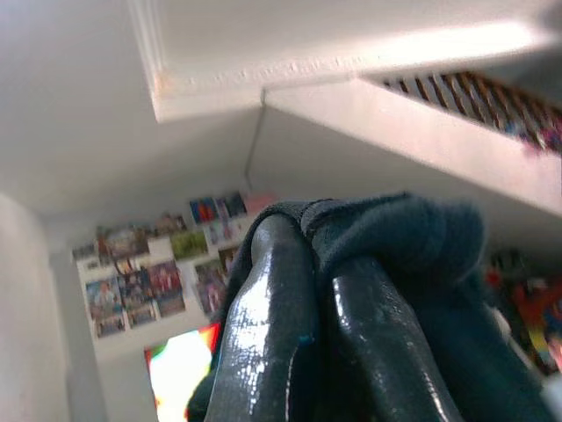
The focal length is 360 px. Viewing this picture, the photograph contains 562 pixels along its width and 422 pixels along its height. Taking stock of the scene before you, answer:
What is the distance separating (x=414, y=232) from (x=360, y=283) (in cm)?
2.0

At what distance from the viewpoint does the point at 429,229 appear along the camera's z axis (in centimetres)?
7.6

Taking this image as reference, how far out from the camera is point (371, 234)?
0.071 m

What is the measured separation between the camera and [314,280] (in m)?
0.067

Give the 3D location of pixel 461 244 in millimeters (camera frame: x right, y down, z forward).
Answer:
(40, 8, 80)

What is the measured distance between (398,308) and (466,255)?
30 millimetres

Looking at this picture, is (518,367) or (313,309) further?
(518,367)

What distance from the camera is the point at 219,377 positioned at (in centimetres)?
5.5

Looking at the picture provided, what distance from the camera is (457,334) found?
81mm

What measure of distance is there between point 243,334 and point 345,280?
2.1 cm

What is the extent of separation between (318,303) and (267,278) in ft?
0.035

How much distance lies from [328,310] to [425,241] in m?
0.027

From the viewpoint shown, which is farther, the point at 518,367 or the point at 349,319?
the point at 518,367

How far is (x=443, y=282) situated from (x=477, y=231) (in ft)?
0.046

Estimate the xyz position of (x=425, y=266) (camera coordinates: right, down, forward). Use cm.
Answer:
(3.2, 1.2, 7.9)

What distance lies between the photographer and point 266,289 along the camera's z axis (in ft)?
0.206

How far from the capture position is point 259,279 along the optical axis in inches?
2.58

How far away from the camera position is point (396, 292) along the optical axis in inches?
2.60

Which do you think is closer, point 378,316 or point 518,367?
point 378,316

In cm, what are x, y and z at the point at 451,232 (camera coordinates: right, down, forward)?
(3.8, 0.5, 7.9)

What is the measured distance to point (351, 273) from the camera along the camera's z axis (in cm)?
6.6
